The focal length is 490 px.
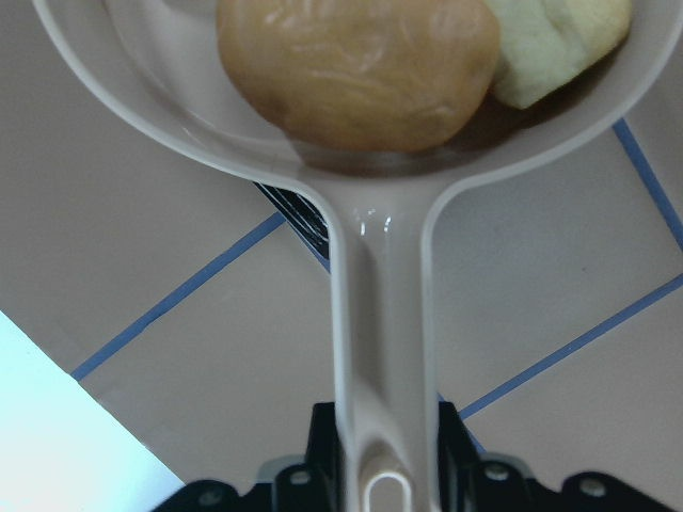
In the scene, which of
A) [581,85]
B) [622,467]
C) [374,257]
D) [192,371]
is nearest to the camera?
[374,257]

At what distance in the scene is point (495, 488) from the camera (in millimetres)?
107

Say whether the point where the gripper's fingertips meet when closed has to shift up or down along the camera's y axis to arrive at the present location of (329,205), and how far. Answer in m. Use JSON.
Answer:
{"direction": "up", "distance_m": 0.074}

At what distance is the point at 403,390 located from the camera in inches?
5.74

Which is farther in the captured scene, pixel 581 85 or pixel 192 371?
pixel 192 371

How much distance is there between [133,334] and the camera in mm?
406

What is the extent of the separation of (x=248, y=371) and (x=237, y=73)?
29.1 cm

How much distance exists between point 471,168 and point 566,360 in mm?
302

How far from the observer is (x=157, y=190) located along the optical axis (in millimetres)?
374

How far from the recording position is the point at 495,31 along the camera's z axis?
189 mm

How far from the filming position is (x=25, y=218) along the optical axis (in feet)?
1.235

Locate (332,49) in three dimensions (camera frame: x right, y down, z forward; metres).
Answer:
(-0.004, -0.074, 0.176)

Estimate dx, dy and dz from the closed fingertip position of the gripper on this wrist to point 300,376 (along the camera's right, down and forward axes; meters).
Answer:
(-0.050, 0.045, 0.267)

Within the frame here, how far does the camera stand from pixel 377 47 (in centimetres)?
17.6

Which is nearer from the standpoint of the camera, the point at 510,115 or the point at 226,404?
the point at 510,115

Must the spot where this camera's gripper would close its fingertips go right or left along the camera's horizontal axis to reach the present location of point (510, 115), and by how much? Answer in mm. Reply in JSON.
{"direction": "right", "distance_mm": 62}

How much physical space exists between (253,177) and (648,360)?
1.335ft

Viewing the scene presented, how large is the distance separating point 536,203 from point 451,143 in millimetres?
194

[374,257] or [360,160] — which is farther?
[360,160]

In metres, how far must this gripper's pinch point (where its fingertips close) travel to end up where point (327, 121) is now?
0.114

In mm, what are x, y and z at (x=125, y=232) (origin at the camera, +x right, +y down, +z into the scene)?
(-169, -20, 383)

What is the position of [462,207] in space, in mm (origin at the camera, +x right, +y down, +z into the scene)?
(91, -39, 381)

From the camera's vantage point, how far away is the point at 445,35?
7.01 inches

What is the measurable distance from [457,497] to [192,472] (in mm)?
392

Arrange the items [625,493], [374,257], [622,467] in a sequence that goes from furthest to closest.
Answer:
[622,467], [374,257], [625,493]

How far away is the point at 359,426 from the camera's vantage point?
0.143 metres

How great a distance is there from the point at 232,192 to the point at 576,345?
12.25 inches
